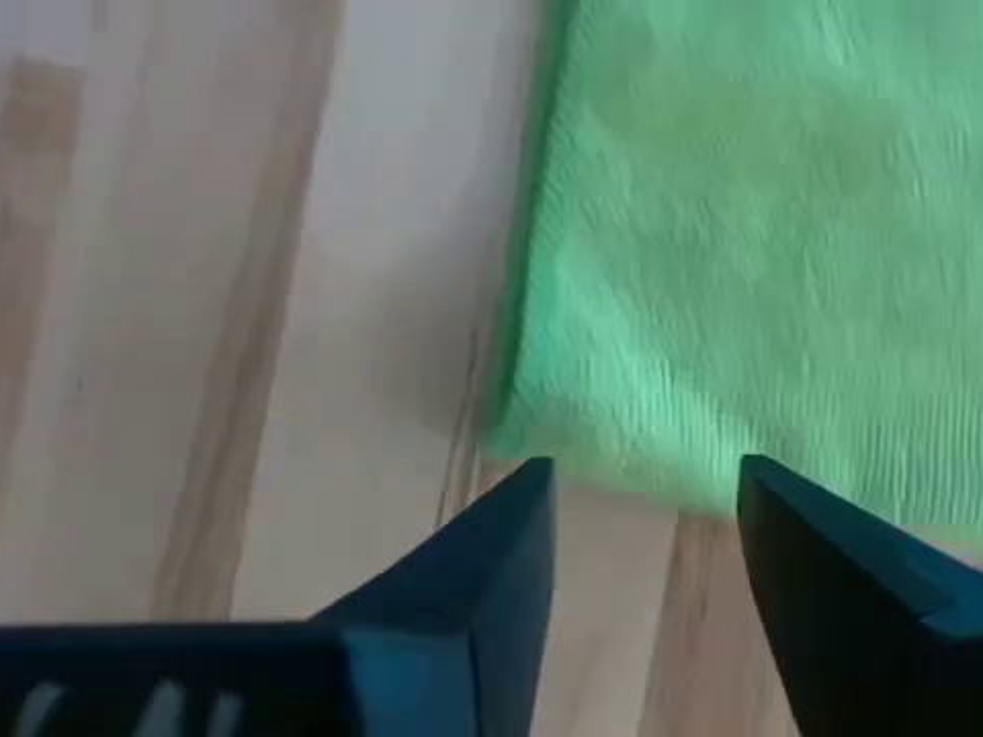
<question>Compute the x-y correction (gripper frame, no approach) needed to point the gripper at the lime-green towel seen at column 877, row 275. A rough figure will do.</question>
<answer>Right 6 cm; up 2 cm.</answer>
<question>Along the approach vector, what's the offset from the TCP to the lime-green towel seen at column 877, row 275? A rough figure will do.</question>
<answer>6 cm.</answer>
